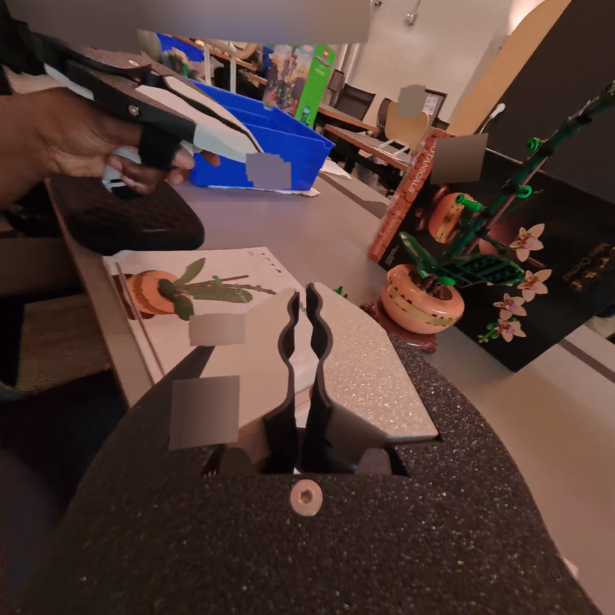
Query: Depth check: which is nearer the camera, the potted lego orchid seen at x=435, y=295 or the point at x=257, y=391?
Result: That would be the point at x=257, y=391.
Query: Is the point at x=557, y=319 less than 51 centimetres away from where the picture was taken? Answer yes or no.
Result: yes
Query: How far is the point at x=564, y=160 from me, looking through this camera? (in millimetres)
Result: I'd estimate 351 millimetres.
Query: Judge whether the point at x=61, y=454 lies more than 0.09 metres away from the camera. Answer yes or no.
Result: yes
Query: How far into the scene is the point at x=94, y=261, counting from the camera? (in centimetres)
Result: 24.8 centimetres.
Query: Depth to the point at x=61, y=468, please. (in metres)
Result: The point at x=61, y=468 sits about 0.208 metres away.
